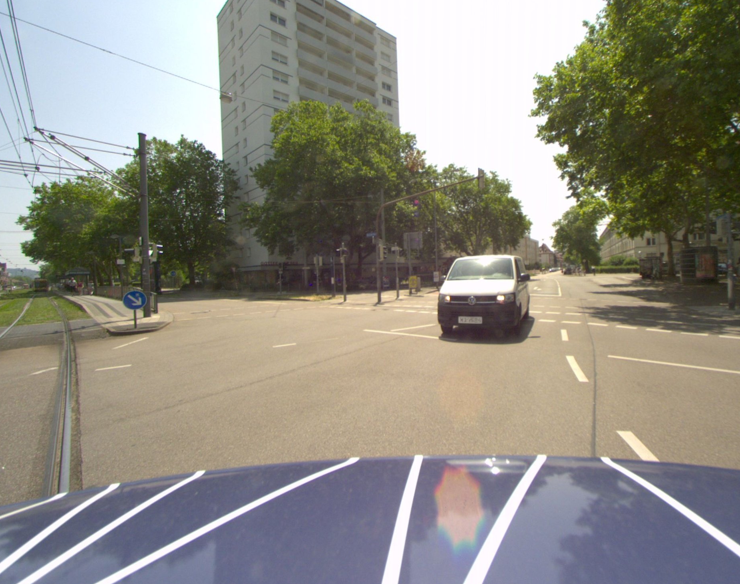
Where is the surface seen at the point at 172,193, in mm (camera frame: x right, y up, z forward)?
(-24995, 12935, 50695)

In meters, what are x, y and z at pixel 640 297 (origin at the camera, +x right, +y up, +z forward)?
(16.58, -0.35, 20.14)

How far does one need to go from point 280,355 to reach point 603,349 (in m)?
6.77

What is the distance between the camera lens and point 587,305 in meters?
15.6

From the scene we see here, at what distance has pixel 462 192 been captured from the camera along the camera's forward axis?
52.5 meters

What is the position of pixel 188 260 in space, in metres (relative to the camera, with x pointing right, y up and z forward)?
(-26.58, 4.87, 58.95)

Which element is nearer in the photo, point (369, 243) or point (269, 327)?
point (269, 327)

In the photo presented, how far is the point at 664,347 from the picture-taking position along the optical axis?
7093mm

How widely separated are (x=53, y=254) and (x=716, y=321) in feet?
326

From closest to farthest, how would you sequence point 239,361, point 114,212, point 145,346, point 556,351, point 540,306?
point 556,351 < point 239,361 < point 145,346 < point 540,306 < point 114,212

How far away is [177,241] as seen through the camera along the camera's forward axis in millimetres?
52217

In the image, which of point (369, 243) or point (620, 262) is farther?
point (620, 262)

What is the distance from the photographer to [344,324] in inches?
485

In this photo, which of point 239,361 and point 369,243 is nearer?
point 239,361

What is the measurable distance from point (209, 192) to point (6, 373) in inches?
1976

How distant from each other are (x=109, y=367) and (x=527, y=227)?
54.5 metres

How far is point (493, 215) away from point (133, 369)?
165ft

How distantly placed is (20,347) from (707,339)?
1788cm

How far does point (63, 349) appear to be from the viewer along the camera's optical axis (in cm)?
1089

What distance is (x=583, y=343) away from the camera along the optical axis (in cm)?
764

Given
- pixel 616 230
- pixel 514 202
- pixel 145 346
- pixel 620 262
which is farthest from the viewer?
pixel 620 262

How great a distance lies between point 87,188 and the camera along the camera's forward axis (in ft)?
199

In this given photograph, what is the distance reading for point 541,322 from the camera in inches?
436
